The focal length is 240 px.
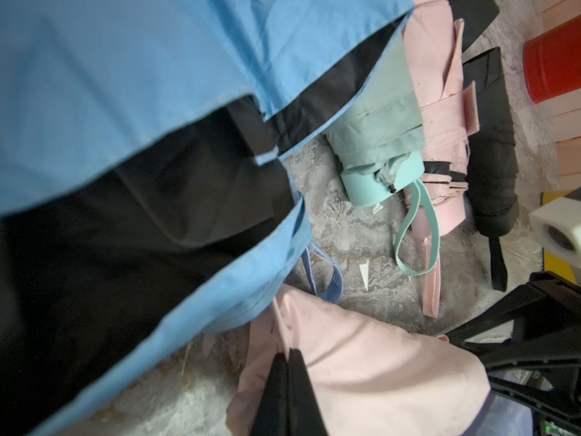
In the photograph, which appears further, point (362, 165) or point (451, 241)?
point (451, 241)

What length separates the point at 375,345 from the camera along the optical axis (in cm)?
12.1

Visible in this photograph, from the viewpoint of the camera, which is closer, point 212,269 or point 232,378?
point 212,269

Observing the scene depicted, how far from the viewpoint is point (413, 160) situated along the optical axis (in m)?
0.149

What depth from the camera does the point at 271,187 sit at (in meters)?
0.071

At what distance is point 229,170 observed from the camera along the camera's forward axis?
0.203ft

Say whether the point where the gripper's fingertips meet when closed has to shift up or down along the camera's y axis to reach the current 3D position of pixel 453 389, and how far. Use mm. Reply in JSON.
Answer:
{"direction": "down", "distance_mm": 34}

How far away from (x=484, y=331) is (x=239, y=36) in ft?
0.822

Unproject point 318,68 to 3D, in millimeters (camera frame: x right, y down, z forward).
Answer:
(11, -56, 99)

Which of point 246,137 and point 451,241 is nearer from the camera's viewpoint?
point 246,137

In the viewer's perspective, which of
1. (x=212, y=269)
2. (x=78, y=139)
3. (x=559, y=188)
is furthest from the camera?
(x=559, y=188)

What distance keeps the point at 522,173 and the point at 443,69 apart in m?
0.301

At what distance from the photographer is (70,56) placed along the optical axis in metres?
0.034

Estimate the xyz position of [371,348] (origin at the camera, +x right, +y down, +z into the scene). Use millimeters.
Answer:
(40, 60, 119)

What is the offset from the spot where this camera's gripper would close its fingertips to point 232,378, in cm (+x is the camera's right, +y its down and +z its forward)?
(-2.7, 2.2, 2.5)

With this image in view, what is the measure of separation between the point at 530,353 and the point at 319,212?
166mm

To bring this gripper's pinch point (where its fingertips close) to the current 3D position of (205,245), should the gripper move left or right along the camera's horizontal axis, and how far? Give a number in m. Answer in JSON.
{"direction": "left", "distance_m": 0.018}

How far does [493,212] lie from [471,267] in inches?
2.21

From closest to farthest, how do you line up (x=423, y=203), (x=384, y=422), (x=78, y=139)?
(x=78, y=139) → (x=384, y=422) → (x=423, y=203)

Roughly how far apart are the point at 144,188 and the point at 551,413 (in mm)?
266

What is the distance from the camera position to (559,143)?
1.655 ft

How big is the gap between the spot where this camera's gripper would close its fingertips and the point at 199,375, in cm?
4.7

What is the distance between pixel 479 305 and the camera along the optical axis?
261mm

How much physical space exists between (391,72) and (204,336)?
0.155m

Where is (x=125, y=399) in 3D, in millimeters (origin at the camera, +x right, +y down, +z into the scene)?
(-66, 68, 96)

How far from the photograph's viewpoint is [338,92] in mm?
111

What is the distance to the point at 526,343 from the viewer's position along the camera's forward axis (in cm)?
16.8
